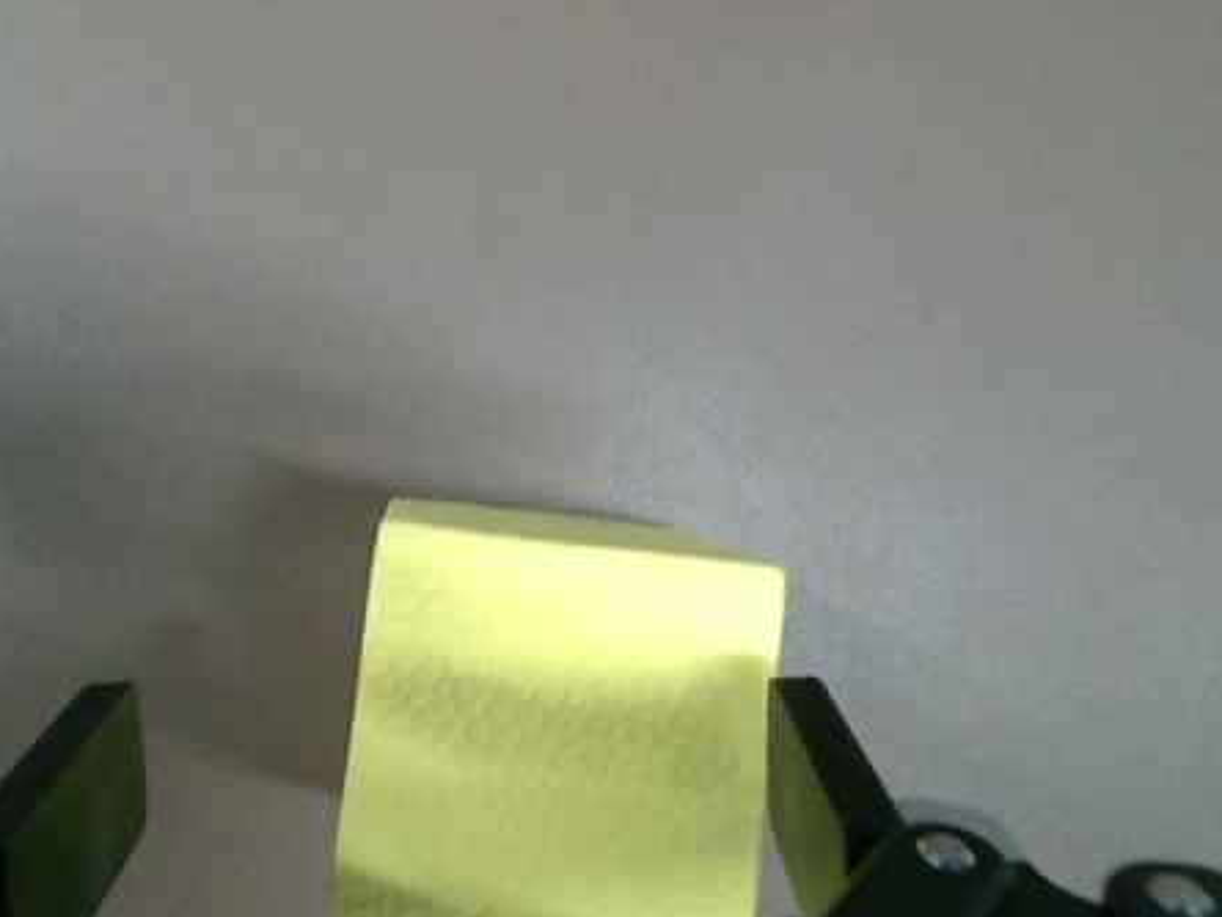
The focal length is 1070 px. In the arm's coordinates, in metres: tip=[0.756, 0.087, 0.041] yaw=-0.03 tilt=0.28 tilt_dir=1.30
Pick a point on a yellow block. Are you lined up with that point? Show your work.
Yellow block: at (560, 731)
Spot straight below the gripper: (456, 695)
Error right in the picture: about 0.014 m
Error up in the picture: about -0.002 m
Picture right, in the arm's axes = (cos(yaw), sin(yaw)) = (cos(-0.03), sin(-0.03)) = (1.000, -0.030)
Picture up, in the arm's axes = (-sin(yaw), cos(yaw)) = (0.030, 1.000)
Move = error right * picture right + error up * picture up = 0.014 * (1.000, -0.030) + (-0.002) * (0.030, 1.000) = (0.014, -0.002) m
Goal = tip + move = (0.756, 0.087) + (0.014, -0.002) = (0.770, 0.085) m
Length of the move = sqrt(0.014^2 + (-0.002)^2) = 0.014 m
Lined up (within 0.02 m)? 0.014 < 0.02, so yes
